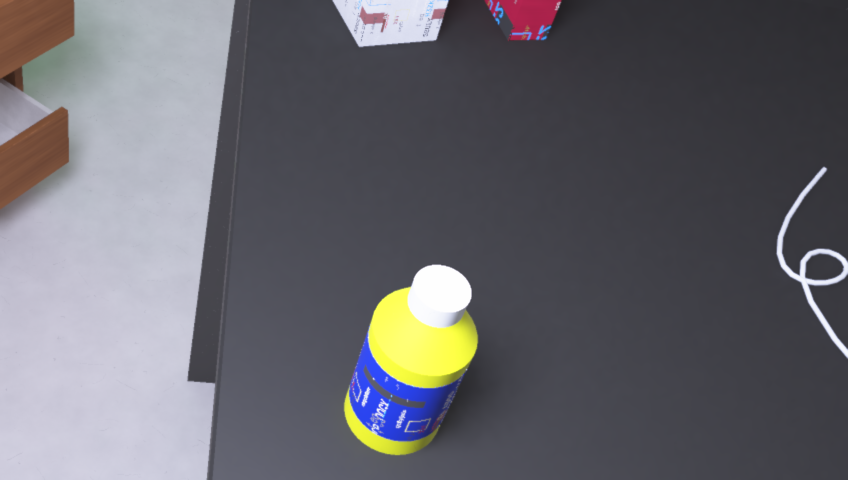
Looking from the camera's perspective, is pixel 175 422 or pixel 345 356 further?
pixel 175 422

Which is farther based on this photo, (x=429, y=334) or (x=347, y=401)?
(x=347, y=401)

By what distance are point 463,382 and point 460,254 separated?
0.105 metres

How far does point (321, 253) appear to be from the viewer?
0.665 metres

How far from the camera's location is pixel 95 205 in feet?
5.585

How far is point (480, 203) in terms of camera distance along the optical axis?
73.2 cm

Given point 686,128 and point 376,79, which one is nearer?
point 376,79

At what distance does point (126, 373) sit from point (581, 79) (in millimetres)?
927

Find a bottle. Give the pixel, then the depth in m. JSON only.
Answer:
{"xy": [412, 362], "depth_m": 0.518}

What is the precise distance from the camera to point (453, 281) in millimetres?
518

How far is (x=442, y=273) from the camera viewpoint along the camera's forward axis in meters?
0.519

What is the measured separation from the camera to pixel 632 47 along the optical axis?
2.995ft

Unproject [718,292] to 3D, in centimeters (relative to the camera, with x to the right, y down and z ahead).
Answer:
(21.2, 3.8, 73.1)

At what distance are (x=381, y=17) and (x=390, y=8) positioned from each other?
10 mm

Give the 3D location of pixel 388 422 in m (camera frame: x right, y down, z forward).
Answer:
(-0.019, 0.100, 0.555)

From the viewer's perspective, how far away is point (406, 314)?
51.8 centimetres

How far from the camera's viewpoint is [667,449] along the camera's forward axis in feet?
2.059

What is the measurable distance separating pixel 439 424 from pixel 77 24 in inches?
65.20
